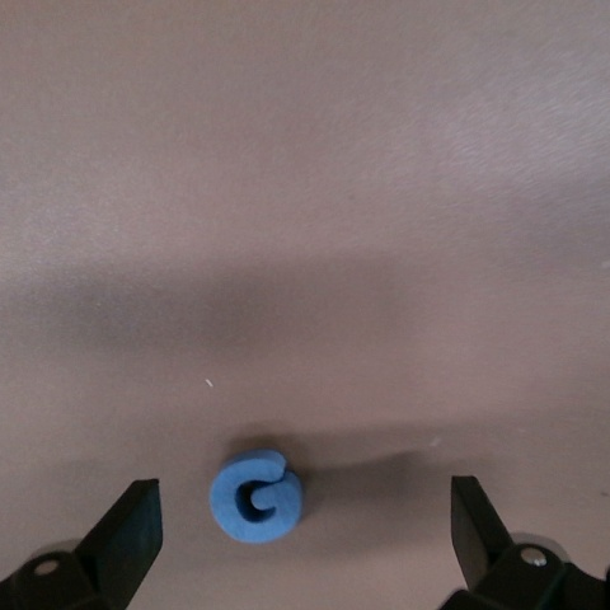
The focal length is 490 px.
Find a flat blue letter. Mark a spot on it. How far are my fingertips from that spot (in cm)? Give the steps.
Where the fingertips would meet: pixel (305, 486), depth: about 16.4 cm
Flat blue letter: pixel (256, 496), depth: about 16.9 cm
Forward = object depth - fingertip depth = 16.9 - 16.4 = 0.5 cm
Right of the fingertips: about -1.8 cm
Down from the fingertips: about 0.6 cm
Straight-line distance = sqrt(forward^2 + right^2 + down^2) = sqrt(0.5^2 + (-1.8)^2 + 0.6^2) = 2.0 cm
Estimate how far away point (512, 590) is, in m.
0.093
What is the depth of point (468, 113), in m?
0.155
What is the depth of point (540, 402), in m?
0.168
